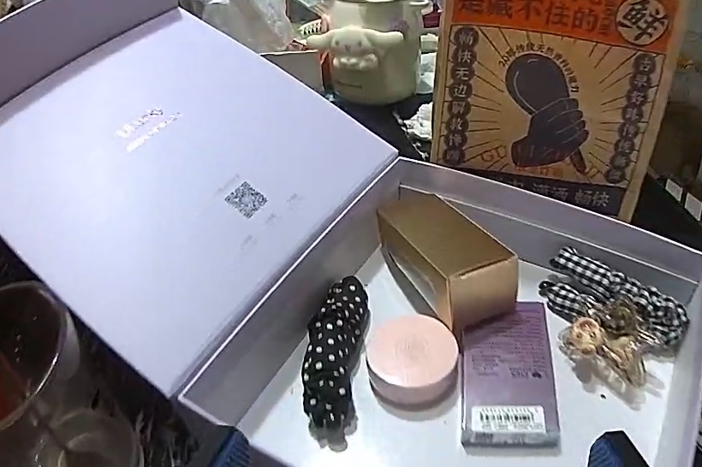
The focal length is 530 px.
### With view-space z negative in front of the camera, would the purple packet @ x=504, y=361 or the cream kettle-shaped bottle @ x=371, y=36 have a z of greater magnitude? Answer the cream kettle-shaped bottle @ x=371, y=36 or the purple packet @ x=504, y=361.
the cream kettle-shaped bottle

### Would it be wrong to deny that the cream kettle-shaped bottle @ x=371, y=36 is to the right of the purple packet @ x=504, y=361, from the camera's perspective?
no

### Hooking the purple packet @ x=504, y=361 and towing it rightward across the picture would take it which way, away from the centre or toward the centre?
away from the centre

